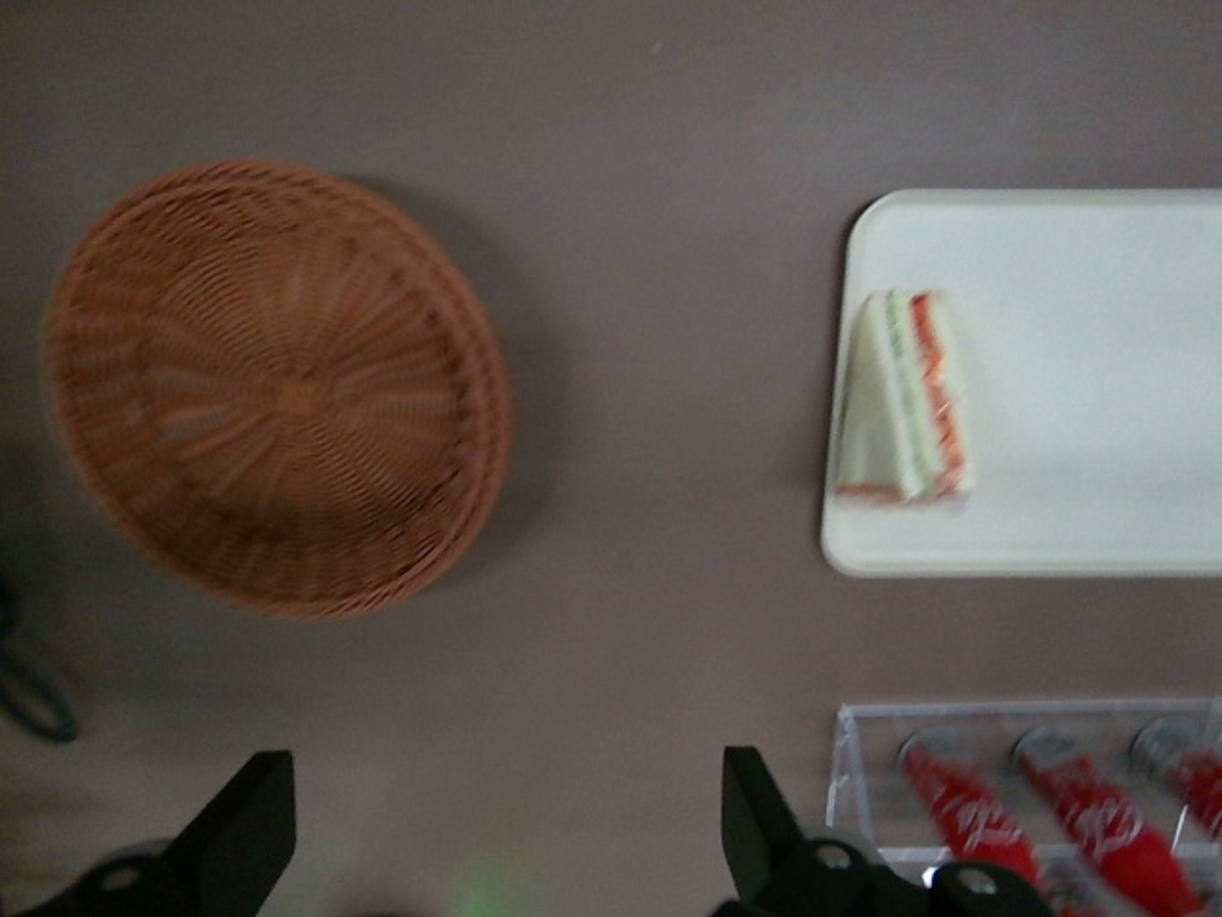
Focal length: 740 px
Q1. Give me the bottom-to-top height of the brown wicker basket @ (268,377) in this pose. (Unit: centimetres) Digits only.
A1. 5.9

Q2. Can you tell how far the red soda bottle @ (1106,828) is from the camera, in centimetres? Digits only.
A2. 51.4

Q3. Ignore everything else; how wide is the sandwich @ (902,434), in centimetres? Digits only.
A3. 7.7

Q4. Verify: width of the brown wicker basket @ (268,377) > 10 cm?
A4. yes

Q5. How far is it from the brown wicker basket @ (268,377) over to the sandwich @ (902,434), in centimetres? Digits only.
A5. 41.4

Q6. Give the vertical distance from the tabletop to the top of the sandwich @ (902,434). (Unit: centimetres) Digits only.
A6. 10.2

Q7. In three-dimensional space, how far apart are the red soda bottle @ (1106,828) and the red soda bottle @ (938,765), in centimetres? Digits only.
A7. 11.0

